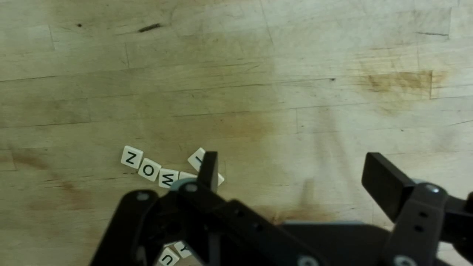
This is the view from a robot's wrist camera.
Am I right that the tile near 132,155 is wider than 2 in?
no
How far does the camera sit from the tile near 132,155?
0.265 m
